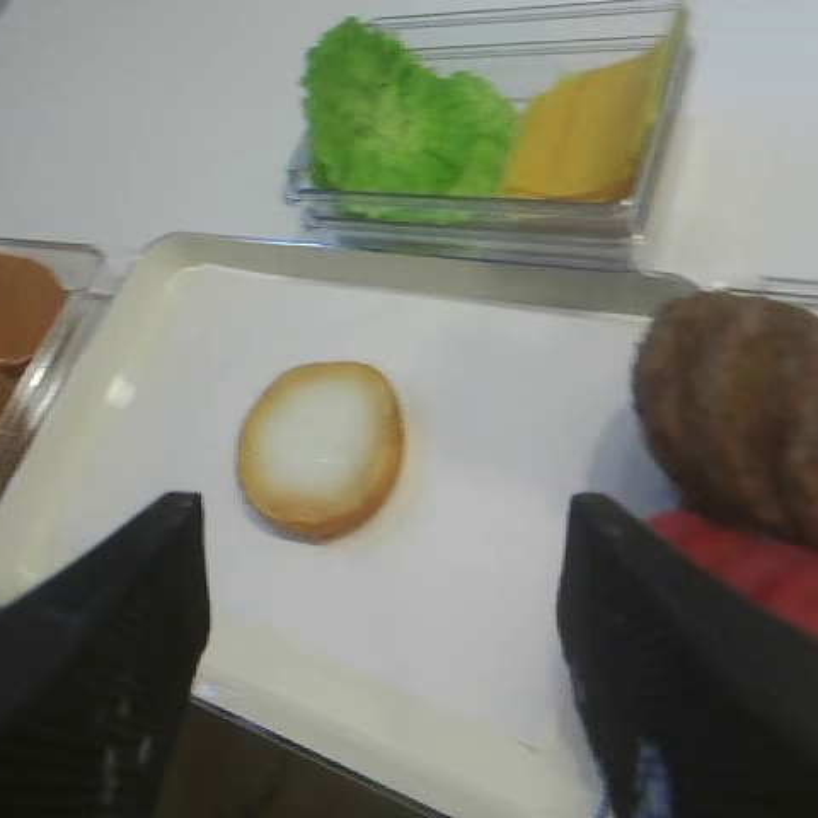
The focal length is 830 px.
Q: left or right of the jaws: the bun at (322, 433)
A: Left.
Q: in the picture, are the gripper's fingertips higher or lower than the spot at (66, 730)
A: Higher.
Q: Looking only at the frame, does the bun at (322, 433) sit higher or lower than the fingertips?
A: Higher.
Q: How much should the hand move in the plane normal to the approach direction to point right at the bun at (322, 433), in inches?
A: Left: 1.2 inches, down: 4.5 inches.
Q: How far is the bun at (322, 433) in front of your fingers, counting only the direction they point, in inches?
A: 11.2 inches.
